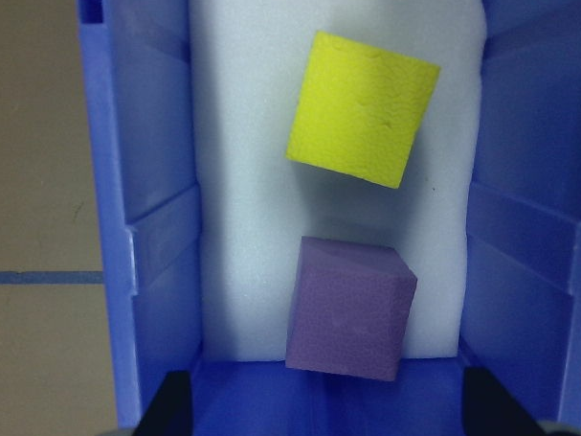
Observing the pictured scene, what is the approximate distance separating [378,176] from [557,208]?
77 millimetres

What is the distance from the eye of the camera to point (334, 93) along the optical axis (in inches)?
8.08

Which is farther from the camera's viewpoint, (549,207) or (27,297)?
(27,297)

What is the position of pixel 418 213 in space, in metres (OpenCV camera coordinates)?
(0.081, -0.003, 0.279)

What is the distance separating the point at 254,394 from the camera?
0.273m

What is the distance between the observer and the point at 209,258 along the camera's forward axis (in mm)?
286

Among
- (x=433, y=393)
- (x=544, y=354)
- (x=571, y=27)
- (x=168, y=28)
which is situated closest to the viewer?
(x=571, y=27)

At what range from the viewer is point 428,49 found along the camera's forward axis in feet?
0.850

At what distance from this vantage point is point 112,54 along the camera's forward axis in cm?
16.5

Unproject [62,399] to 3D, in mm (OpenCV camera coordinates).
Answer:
(-181, 144, 350)

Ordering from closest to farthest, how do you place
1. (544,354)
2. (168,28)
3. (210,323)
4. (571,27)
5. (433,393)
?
(571,27)
(544,354)
(168,28)
(433,393)
(210,323)

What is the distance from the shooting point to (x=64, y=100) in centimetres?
30.0

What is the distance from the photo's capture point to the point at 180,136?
24.8cm

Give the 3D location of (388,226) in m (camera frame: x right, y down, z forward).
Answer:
(0.062, 0.005, 0.281)

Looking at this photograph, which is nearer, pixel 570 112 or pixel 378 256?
pixel 570 112

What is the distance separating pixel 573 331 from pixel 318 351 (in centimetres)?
11.7

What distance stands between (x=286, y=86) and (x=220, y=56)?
0.140 ft

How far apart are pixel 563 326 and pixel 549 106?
0.312 feet

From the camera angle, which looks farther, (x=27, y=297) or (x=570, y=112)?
(x=27, y=297)

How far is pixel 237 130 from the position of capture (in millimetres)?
270

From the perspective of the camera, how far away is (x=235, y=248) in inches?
11.19

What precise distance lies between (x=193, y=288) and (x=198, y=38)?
14.9 cm

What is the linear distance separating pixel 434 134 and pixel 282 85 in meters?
0.096
